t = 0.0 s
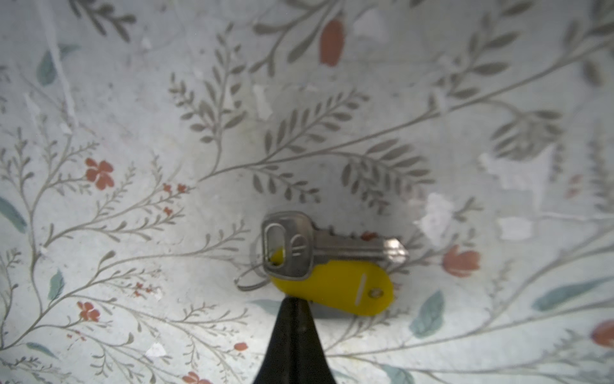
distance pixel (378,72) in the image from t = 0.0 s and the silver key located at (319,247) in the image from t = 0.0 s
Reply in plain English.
approx 5.8 centimetres
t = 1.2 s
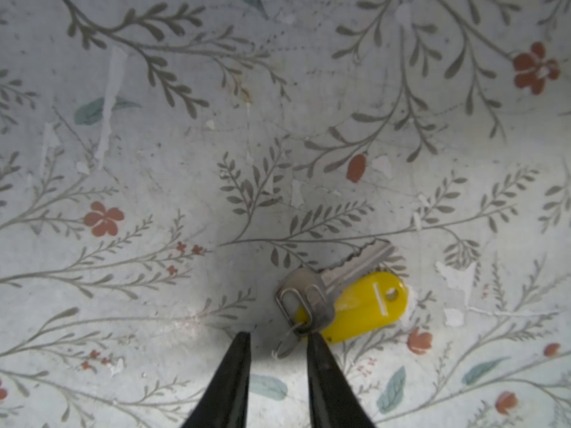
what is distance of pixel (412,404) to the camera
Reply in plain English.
Depth: 11.8 centimetres.
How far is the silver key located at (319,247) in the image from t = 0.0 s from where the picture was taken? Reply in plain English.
The camera is 8.2 centimetres from the silver key located at (319,247) in the image from t = 0.0 s.
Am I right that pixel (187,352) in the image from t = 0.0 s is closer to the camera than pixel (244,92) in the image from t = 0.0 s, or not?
No.
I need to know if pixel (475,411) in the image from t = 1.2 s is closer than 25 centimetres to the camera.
Yes.
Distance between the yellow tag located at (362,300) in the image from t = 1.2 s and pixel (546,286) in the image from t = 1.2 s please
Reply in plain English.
My estimate is 8.7 centimetres.
